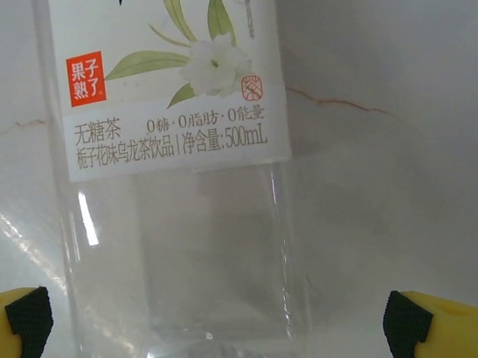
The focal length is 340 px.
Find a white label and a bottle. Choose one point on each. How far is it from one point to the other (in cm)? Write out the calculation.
White label: at (168, 56), depth: about 8.4 cm
Bottle: at (162, 73), depth: about 8.4 cm
Gap across the image: about 0.4 cm
Depth gap = 8.4 - 8.4 = 0.0 cm
Total distance = sqrt(gap across the image^2 + depth gap^2) = sqrt(0.4^2 + 0.0^2) = 0.4 cm
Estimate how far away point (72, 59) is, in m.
0.089
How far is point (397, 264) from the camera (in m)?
0.123
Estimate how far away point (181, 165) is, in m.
0.084
